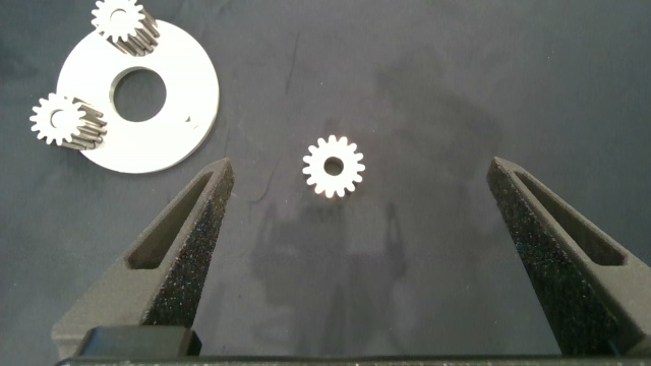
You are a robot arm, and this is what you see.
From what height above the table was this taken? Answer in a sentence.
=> The lens's height over the table is 0.291 metres.
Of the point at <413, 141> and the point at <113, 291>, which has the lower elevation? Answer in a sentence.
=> The one that's lower is the point at <413, 141>.
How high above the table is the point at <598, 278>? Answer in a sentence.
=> The point at <598, 278> is 0.219 metres above the table.
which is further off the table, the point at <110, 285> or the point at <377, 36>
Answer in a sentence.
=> Of the point at <110, 285> and the point at <377, 36>, the point at <110, 285> is higher.
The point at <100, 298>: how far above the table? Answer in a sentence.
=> The point at <100, 298> is 0.219 metres above the table.
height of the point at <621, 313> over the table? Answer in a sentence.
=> Relative to the table, the height of the point at <621, 313> is 0.225 metres.
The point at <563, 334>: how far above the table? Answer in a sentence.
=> Relative to the table, the height of the point at <563, 334> is 0.207 metres.
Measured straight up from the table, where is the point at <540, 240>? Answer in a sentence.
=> The point at <540, 240> is 0.200 metres above the table.
